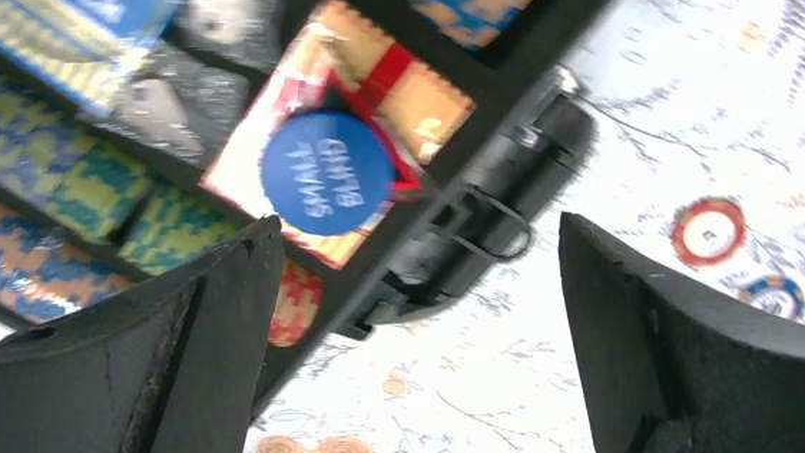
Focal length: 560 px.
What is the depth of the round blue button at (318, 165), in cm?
20.4
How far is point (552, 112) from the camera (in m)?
0.23
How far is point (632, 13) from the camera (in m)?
0.26
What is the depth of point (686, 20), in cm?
26.3
